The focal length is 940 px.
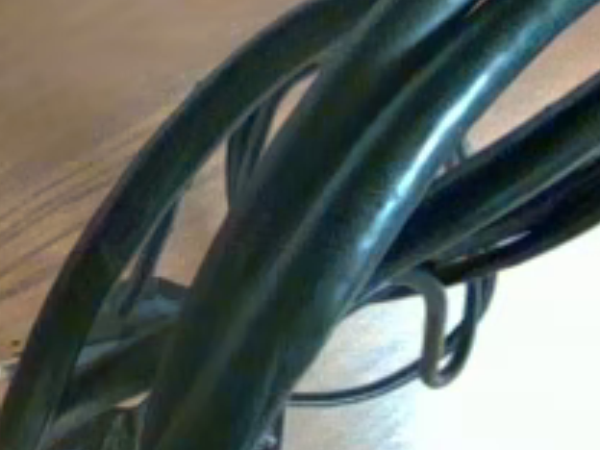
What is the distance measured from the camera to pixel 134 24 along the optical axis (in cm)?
41.6

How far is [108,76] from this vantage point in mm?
406

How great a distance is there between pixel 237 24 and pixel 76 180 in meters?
0.111

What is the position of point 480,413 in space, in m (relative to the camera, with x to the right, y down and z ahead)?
(0.079, 0.084, 0.446)

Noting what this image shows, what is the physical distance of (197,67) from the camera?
0.424 meters

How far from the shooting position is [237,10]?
43.9 cm

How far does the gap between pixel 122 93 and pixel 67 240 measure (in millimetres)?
71

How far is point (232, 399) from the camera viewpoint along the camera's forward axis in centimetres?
8.2

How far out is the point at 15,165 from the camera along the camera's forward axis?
1.249 ft

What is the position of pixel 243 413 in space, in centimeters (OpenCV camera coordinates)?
(-0.5, 1.6, 8.2)

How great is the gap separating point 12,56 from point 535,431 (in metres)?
0.291

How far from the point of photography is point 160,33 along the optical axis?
1.380ft

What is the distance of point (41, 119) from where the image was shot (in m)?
0.389

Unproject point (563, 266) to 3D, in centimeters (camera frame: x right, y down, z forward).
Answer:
(12.7, 1.9, 48.2)

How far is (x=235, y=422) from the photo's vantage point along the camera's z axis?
8.2 centimetres
